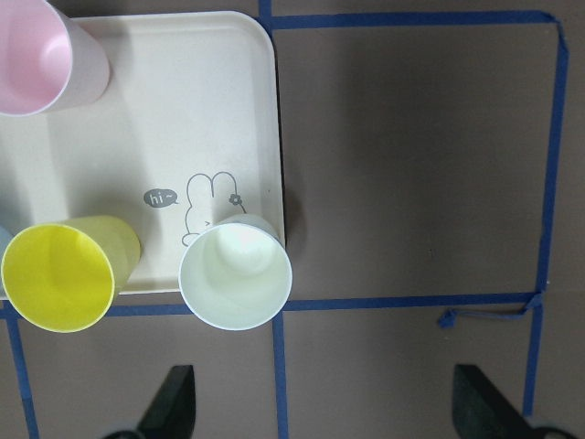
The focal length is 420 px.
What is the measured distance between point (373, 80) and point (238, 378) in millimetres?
293

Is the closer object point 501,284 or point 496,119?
point 496,119

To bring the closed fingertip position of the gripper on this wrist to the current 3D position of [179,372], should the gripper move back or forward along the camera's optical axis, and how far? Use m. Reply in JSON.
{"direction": "back", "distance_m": 0.023}

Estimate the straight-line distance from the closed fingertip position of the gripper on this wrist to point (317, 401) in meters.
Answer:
0.272

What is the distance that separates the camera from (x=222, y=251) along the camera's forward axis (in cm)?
37.2

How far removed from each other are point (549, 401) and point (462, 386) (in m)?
0.356

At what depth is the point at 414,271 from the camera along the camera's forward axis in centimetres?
38.0

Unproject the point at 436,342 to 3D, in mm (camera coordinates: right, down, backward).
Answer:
(132, 113, -395)

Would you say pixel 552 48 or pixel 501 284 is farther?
pixel 501 284

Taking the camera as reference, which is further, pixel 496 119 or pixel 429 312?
pixel 429 312

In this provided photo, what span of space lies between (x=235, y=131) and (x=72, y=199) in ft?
0.491

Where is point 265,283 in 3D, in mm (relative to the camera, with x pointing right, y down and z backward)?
(-24, 51, -345)

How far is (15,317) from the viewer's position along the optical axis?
1.253 feet

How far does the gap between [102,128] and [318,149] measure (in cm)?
17.8

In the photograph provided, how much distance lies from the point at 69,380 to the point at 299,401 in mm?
218

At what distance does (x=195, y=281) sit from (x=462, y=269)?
9.22 inches

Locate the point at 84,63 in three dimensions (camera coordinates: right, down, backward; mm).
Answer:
(-138, -104, -279)

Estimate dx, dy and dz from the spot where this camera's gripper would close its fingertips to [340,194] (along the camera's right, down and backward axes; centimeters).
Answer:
(2.7, -8.1, -20.3)

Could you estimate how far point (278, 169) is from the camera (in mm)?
354

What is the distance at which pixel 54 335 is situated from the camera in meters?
0.388

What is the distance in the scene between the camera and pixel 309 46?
337 mm

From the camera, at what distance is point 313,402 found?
407 mm

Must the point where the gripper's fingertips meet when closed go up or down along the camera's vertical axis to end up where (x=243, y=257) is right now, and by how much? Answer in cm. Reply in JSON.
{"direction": "up", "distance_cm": 2.6}

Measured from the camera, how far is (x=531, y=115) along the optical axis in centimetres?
35.2

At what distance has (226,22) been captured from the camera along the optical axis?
0.328 m
